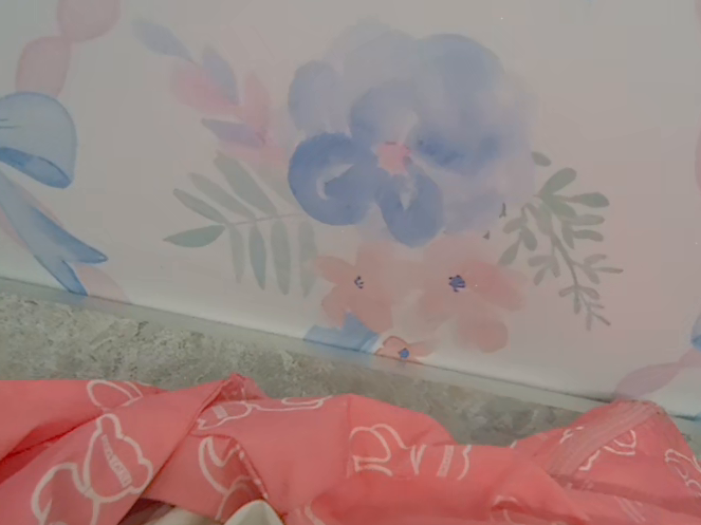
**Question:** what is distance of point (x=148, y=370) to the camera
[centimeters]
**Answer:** 45.7 centimeters.

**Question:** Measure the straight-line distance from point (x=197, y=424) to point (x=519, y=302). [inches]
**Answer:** 10.5 inches.

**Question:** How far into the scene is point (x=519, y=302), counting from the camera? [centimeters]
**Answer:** 48.9 centimeters.

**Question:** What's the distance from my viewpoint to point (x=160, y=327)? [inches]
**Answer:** 19.0 inches.

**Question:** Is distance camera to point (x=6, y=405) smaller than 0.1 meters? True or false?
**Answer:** False.

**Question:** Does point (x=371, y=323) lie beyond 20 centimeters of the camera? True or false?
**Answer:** True.

